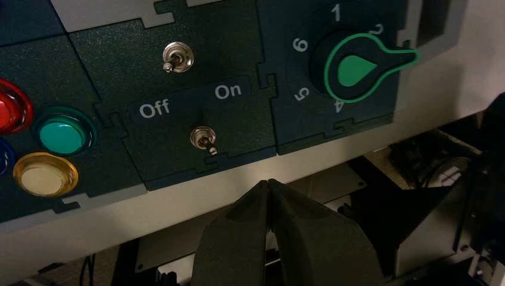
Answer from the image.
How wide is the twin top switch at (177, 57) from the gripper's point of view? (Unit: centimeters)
1.8
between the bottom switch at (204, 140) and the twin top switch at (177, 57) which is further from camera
bottom switch
